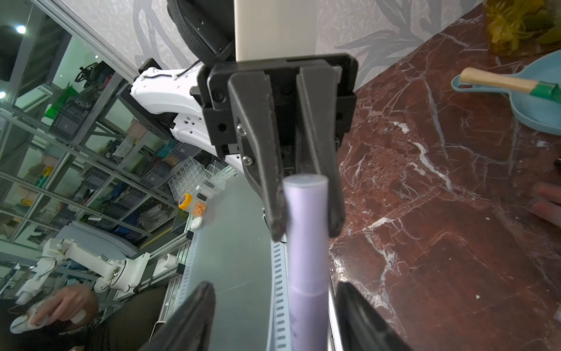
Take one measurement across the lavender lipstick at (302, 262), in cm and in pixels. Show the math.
Actual span ≈ 1.5 cm
Opposite edges: (287, 262), (329, 262)
Span in pixels = 329 - 287 = 42 px
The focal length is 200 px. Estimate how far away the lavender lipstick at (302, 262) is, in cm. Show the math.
Distance = focal length · actual span / span in pixels = 200 · 1.5 / 42 = 7.1 cm
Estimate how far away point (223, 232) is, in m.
0.645
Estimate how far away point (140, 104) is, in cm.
33.5
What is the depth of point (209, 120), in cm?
13.2
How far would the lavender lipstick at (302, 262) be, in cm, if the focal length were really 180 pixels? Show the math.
Distance = focal length · actual span / span in pixels = 180 · 1.5 / 42 = 6.4 cm
